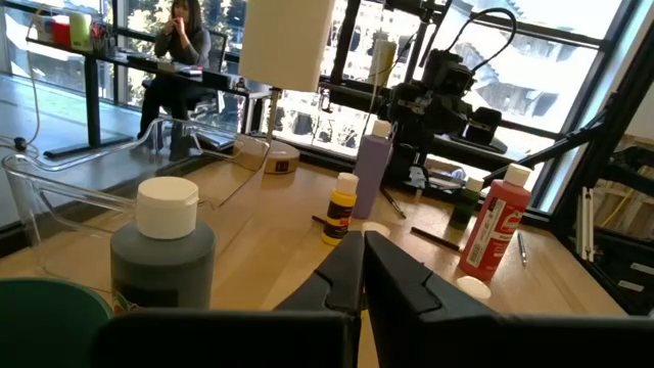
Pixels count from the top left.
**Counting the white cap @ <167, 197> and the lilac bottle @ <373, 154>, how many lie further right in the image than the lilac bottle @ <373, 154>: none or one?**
None.

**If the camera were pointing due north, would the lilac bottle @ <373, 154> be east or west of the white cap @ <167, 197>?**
East.

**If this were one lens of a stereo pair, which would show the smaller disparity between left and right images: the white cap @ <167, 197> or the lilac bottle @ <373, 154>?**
The lilac bottle.

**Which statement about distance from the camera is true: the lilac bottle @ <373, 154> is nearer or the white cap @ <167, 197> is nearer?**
The white cap is nearer.

